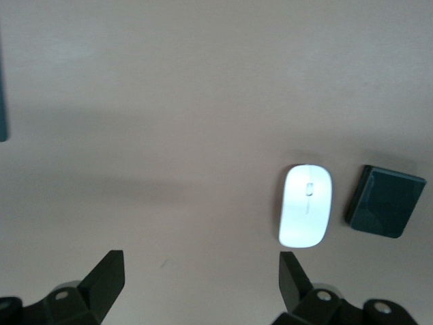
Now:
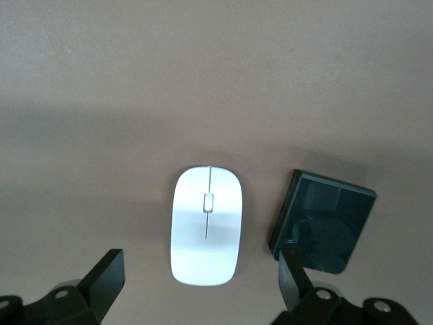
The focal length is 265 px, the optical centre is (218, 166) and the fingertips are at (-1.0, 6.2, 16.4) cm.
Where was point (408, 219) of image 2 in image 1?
out of view
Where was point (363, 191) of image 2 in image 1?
[415, 179]
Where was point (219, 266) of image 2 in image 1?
[313, 233]
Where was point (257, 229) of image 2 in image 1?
[336, 207]
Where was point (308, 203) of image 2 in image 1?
[376, 188]
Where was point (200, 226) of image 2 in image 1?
[303, 205]
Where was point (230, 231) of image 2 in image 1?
[322, 209]
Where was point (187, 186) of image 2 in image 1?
[294, 178]
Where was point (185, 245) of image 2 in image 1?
[291, 219]
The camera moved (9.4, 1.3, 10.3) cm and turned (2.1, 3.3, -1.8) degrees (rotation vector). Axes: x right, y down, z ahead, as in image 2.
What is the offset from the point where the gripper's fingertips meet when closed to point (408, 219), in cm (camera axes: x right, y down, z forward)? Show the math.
Match in image 1: out of view, so can't triangulate
Estimated depth ≈ 24.0 cm
Right of the camera ≈ 17.5 cm
Down from the camera ≈ 4.9 cm
Offset = (right, down, depth) - fingertips = (17.5, 4.9, 24.0) - (-1.0, 6.2, 16.4) = (18.5, -1.3, 7.6) cm
Would closing now pinch that exact spot? no
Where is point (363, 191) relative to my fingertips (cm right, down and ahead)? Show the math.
Match in image 1: (415, 179)
Lens distortion: small, but the point shifts too little to triangulate reliably
Estimated depth ≈ 21.7 cm
Right of the camera = (x - centre x) × depth / focal length = (363 - 218) × 21.7 / 265 = 11.9 cm
Down from the camera = (y - centre y) × depth / focal length = (191 - 166) × 21.7 / 265 = 2.0 cm
Offset = (right, down, depth) - fingertips = (11.9, 2.0, 21.7) - (-1.0, 6.2, 16.4) = (12.9, -4.2, 5.3) cm
Would closing now pinch that exact spot? no
